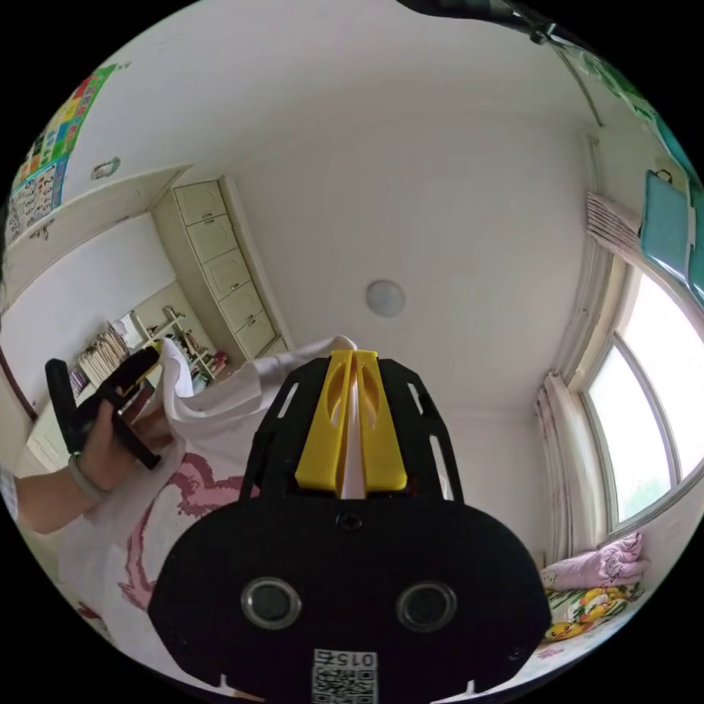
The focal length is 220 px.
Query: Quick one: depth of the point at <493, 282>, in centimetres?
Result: 166.6 cm.
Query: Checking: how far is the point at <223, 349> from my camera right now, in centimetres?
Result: 262.1 cm.
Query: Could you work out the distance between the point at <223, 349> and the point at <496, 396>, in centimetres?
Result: 363.0 cm.
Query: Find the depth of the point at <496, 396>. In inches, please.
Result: 95.4 in.
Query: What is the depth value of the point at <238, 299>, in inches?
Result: 94.0 in.
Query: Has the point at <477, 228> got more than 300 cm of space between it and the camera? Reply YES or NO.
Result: NO.
